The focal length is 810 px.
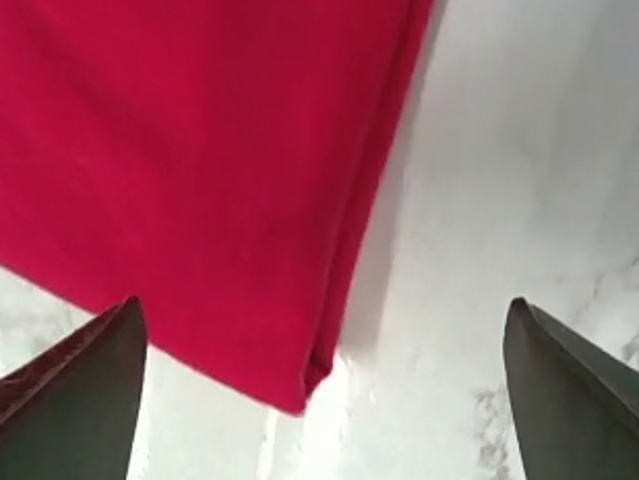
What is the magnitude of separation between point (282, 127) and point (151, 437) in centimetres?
12.9

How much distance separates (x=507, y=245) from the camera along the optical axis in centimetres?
17.2

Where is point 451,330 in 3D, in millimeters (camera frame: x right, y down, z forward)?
(31, 21, 187)

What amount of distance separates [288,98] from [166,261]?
2.07 inches

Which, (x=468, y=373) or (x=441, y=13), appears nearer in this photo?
(x=441, y=13)

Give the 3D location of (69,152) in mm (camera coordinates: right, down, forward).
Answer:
(-59, -21, 191)

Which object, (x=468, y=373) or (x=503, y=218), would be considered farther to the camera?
(x=468, y=373)

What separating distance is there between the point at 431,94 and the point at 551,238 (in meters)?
0.04

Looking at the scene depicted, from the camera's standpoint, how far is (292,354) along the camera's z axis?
0.19 meters

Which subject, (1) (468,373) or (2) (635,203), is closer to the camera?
(2) (635,203)

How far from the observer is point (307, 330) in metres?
0.18

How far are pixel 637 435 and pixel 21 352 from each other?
0.730ft

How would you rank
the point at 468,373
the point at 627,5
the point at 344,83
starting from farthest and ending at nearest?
1. the point at 468,373
2. the point at 344,83
3. the point at 627,5

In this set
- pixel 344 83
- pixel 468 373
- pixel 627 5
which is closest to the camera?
pixel 627 5

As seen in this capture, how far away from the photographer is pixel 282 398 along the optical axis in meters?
0.20

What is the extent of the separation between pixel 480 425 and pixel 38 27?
13.8 centimetres

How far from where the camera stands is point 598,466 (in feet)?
0.32

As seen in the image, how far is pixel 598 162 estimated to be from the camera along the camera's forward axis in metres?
0.16

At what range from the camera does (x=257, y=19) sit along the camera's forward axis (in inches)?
6.38

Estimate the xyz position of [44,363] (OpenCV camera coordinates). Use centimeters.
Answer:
(-3.9, 1.7, 11.5)

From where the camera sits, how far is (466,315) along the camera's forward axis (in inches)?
7.24

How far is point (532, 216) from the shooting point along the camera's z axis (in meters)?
0.17
